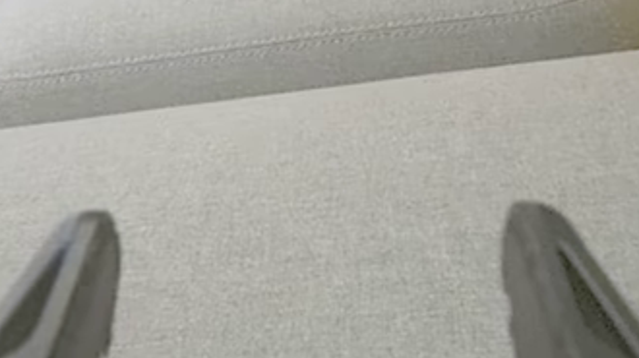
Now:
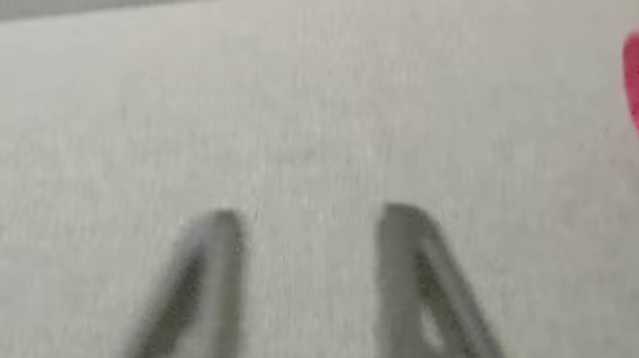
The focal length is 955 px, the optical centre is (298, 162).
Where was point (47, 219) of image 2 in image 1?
[141, 322]
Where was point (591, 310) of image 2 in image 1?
out of view
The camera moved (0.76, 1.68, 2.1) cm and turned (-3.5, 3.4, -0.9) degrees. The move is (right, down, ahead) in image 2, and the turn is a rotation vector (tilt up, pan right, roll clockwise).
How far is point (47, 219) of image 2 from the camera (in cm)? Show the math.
Match in image 1: (141, 322)
Lens distortion: small
With the camera's turn undone = (141, 322) rotated by (3.5, -3.4, 0.9) degrees = (82, 261)
Shift in y = 261 - 219 = 42 px
Pixels from centre = 261 - 162 = 99 px
Depth = (focal length * move down - pixels from centre * move ahead) / shift = (955 * 1.68 - 99 * 2.1) / 42 = (1604.4 - 207.9) / 42 = 1396.5 / 42 = 33.2 cm
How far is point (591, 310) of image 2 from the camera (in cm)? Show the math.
Match in image 1: out of view, so can't triangulate
Depth ~ 26.9 cm
